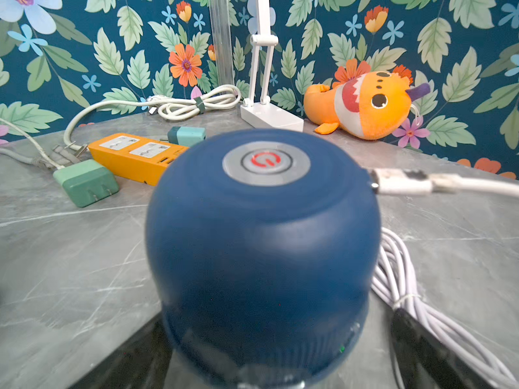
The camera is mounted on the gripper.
how far should the hand go to the side and up or down to be in front of the orange plush toy
Give it in cm. -> 13.0 centimeters to the right / 5.5 centimeters up
From the fingertips, how far forward (along the gripper axis) is the orange plush toy, in cm? -> 31.3 centimeters
